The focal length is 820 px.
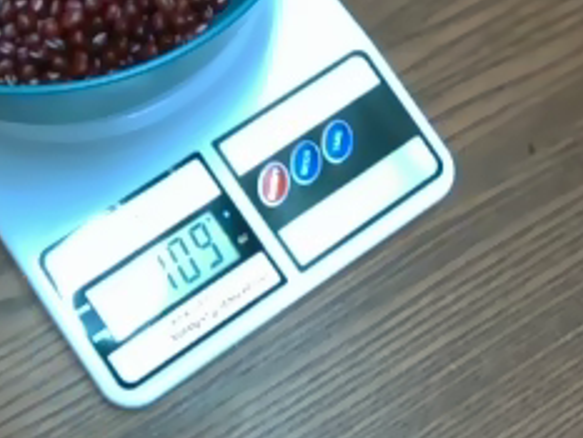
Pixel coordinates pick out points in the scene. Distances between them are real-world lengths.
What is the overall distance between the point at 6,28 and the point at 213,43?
75 millimetres

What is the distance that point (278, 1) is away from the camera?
0.307 metres

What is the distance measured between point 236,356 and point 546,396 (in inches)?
4.47

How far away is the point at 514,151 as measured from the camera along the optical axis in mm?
331

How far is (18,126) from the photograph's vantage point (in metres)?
0.274

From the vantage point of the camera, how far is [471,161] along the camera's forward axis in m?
0.326

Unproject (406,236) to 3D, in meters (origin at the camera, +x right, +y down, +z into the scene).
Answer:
(0.042, 0.007, 0.313)

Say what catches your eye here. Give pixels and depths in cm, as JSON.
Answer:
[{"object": "white scale", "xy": [136, 171], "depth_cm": 28.1}]

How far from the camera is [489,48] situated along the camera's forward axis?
0.342 metres

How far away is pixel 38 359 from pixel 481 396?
159mm

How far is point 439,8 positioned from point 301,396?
168mm

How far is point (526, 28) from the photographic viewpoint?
347 mm

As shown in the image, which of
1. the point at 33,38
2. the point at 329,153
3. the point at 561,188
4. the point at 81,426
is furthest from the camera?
the point at 561,188

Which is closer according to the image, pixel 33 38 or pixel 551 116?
pixel 33 38

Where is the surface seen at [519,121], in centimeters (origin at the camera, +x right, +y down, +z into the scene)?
(8.8, -3.8, 33.5)

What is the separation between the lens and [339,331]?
0.299m

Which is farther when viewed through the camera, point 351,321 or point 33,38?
point 351,321

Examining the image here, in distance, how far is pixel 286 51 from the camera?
302 mm
